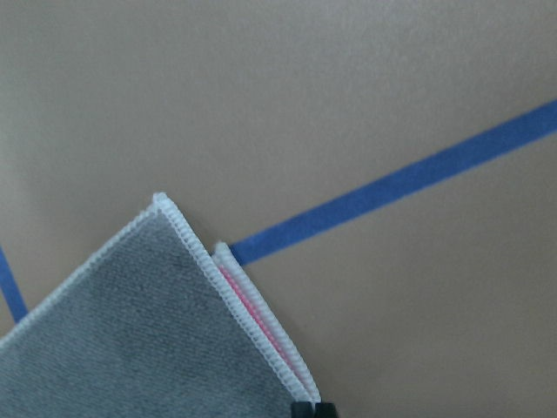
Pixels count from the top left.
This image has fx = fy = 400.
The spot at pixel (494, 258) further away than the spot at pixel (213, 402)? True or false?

false

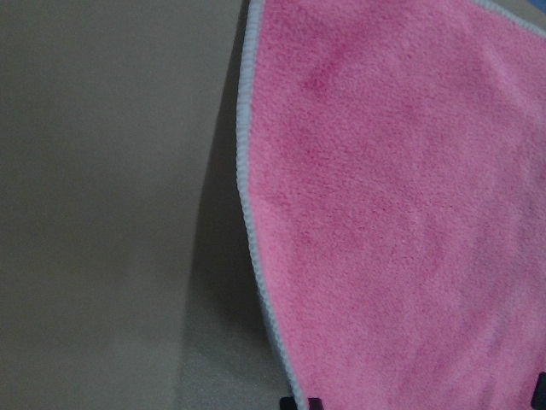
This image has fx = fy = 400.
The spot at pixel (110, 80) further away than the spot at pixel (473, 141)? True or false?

false

